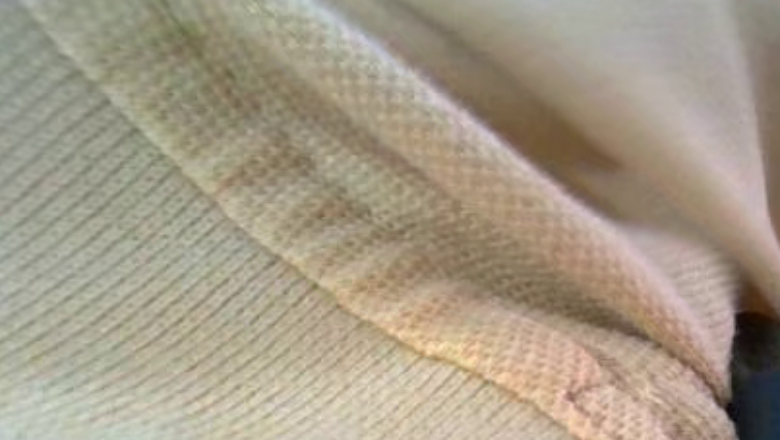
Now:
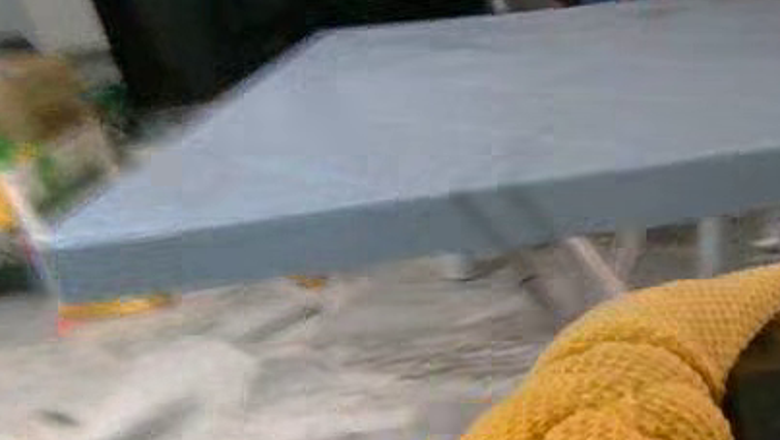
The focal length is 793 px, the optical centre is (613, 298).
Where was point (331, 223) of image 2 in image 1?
hidden
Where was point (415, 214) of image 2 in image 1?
hidden
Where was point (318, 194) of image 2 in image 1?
hidden
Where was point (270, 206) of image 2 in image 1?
hidden
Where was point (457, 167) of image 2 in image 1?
hidden
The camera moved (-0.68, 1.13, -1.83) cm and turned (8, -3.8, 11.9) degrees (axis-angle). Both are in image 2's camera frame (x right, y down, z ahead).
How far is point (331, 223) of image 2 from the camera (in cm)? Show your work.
Same point in image 1: hidden, so can't triangulate
Depth by eye: about 45.8 cm
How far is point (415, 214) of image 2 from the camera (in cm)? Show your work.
Same point in image 1: hidden, so can't triangulate
Depth by eye: about 45.6 cm
